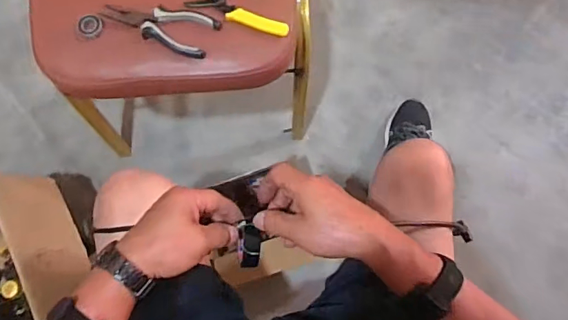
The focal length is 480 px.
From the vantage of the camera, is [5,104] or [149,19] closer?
[149,19]

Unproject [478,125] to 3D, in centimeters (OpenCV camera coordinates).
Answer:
(45.2, -8.1, 110.4)

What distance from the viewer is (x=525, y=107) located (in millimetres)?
1122

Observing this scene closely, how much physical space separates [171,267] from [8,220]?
45.5cm

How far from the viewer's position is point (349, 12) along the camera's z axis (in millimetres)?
1150

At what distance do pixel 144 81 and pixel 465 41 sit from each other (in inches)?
31.43

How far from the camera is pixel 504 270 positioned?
1.022 m

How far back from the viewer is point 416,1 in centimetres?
114.8

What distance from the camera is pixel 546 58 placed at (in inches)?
44.82

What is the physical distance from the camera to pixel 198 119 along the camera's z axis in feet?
3.550

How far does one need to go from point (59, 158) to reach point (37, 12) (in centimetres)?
50.3

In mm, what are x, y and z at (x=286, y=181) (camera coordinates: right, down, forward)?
(2, 22, 489)

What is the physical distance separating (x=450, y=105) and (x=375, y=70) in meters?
0.192

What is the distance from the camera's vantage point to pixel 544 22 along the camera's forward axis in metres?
1.152

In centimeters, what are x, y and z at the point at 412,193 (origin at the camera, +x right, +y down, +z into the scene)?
(16.2, 4.2, 59.8)

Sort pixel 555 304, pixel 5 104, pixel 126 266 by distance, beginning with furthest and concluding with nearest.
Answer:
pixel 5 104 > pixel 555 304 > pixel 126 266

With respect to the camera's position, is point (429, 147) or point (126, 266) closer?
point (126, 266)

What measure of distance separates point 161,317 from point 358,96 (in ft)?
2.353

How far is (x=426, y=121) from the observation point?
41.15 inches

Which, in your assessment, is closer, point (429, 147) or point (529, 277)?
point (429, 147)

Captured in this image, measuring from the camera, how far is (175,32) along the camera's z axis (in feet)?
2.141

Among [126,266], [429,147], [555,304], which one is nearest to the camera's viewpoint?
[126,266]

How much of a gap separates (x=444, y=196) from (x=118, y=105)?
30.50 inches
